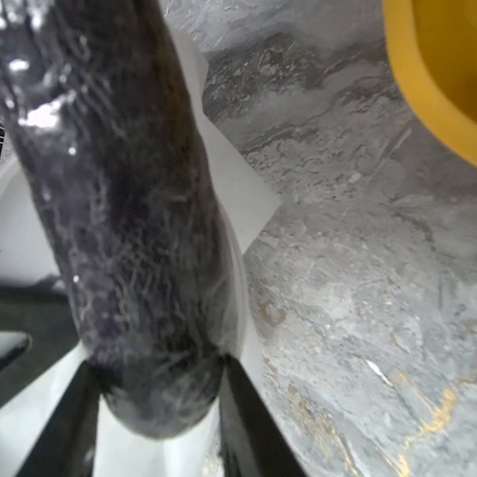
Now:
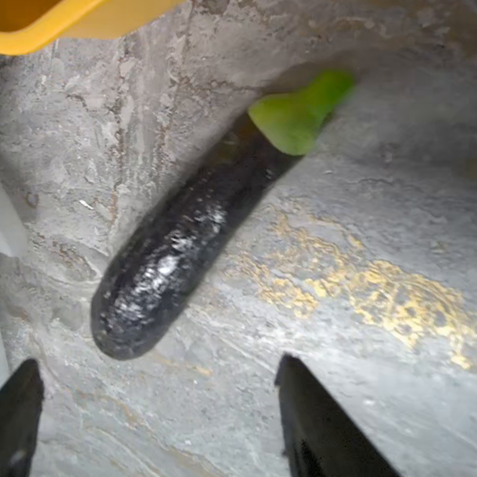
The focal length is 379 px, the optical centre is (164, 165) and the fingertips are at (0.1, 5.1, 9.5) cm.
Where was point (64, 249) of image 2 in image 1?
[309, 409]
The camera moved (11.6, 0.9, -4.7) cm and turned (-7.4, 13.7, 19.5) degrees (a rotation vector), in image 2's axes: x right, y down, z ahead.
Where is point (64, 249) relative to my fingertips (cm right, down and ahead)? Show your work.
Same point in image 1: (309, 409)
Lens distortion: small
With the camera's turn undone = (309, 409) rotated by (7.4, -13.7, -19.5) degrees = (263, 292)
Disparity in x = 263 − 64 = 199 px
Pixels from centre = 263 − 164 = 99 px
Depth = (focal length × move right − pixels from centre × move ahead) / disparity = (379 × 11.6 − 99 × (-4.7)) / 199 = (4396.4 − (-465.3)) / 199 = 4861.7 / 199 = 24.4 cm
Right of the camera ≈ -6.4 cm
Down from the camera ≈ 5.0 cm
Offset = (right, down, depth) − fingertips = (-6.4, 5.0, 24.4) − (0.1, 5.1, 9.5) = (-6.5, -0.1, 14.9) cm
Between the fingers? no
